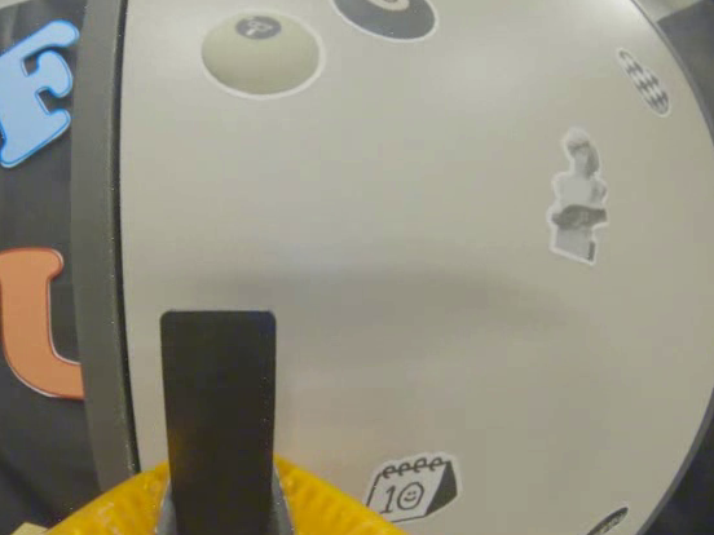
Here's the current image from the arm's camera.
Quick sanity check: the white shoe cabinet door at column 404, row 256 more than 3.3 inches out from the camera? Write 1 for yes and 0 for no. 1
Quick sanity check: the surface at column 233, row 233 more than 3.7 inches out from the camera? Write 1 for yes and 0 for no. 1
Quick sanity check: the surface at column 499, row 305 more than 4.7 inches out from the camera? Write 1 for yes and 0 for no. 1
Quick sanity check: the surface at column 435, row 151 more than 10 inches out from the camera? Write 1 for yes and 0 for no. 0
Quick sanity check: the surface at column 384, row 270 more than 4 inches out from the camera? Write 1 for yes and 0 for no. 1
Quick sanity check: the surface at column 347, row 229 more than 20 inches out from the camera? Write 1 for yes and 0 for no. 0
